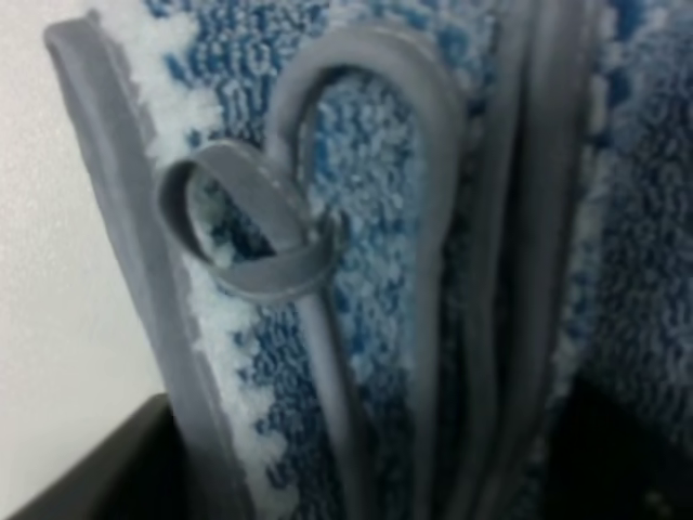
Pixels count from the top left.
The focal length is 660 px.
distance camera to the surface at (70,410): 5.0 in
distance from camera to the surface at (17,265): 4.6 in
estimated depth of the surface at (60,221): 4.6 in
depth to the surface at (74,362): 4.9 in
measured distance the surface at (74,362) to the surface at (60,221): 1.1 in
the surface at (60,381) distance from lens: 4.9 in
